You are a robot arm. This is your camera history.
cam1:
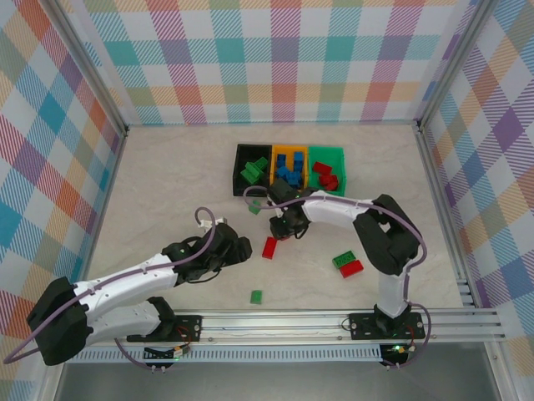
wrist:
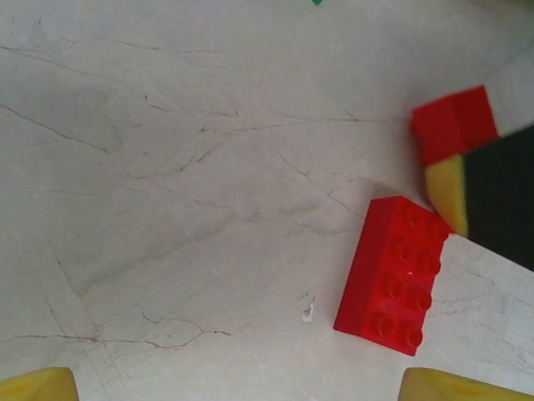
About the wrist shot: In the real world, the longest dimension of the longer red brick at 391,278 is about 0.063 metres.
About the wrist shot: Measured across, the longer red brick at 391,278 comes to 0.036 metres.
